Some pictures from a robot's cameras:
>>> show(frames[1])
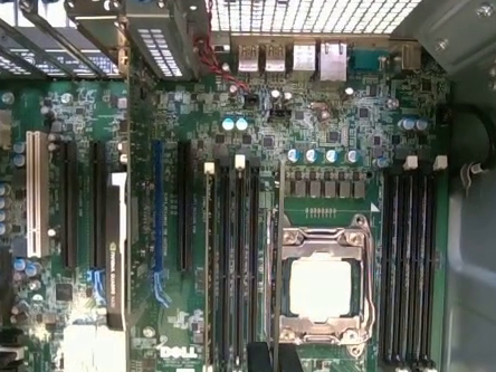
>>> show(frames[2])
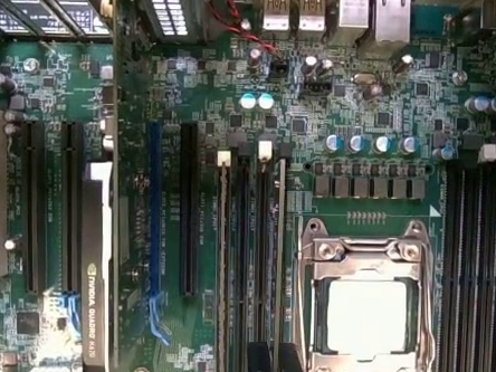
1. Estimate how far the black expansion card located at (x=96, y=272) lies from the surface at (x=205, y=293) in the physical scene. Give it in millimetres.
Roughly 83 mm.
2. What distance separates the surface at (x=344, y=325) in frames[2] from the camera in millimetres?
Roughly 231 mm.
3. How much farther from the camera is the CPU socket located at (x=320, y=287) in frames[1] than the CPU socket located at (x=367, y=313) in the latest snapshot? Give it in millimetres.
72 mm.
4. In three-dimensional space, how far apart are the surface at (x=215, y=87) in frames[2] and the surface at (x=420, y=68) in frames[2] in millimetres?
Roughly 112 mm.
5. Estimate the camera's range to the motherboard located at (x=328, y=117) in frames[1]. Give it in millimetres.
Roughly 306 mm.
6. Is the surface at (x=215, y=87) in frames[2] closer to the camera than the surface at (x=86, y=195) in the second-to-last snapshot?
Yes.
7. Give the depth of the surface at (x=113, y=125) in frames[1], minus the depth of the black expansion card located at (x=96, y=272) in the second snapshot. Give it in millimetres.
148 mm.
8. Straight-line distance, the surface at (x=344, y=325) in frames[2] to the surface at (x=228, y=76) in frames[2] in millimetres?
Roughly 147 mm.
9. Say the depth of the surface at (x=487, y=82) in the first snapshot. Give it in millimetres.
Roughly 273 mm.
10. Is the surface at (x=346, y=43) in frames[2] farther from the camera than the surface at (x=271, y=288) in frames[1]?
No.
